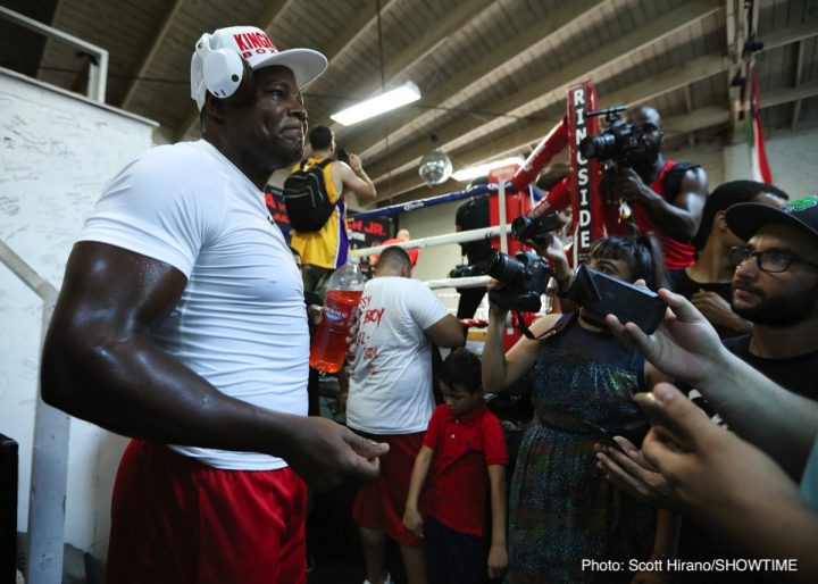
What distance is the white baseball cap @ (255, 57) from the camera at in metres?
It's 0.92 metres away.
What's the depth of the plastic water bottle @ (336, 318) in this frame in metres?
Roughly 1.18 metres.
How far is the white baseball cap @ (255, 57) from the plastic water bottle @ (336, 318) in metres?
I'd say 0.57 metres.
